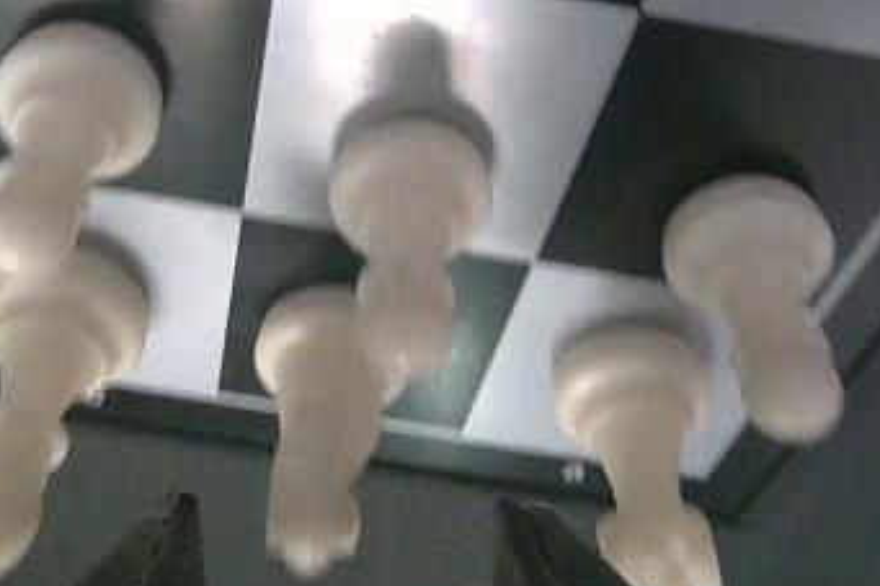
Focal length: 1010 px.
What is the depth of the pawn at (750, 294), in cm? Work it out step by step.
Actual size ≈ 2.4 cm
Endpoints: (743, 176), (760, 428)
Apparent size = √((760 - 743)² + (428 - 176)²) = 253 px
Distance = focal length × actual size / apparent size = 1010 × 2.4 / 253 = 9.6 cm
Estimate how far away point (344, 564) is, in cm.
18.6
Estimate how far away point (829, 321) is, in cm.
11.1
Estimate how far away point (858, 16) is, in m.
0.09
